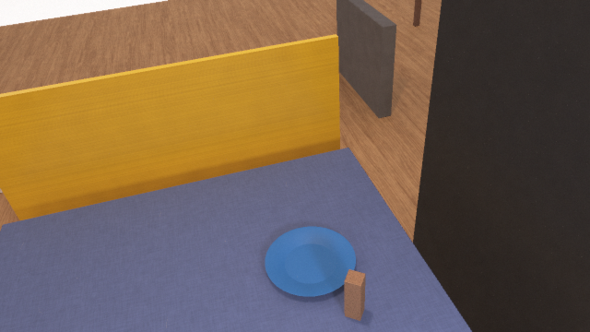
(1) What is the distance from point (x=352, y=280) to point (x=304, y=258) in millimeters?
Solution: 209 millimetres
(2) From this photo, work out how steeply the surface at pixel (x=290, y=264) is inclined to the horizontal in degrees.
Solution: 0°
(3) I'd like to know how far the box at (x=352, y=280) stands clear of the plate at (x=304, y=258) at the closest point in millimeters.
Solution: 34 millimetres
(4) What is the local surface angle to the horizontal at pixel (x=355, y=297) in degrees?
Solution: 90°
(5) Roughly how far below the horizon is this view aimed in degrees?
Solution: 37°
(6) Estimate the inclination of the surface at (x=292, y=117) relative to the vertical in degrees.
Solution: 0°
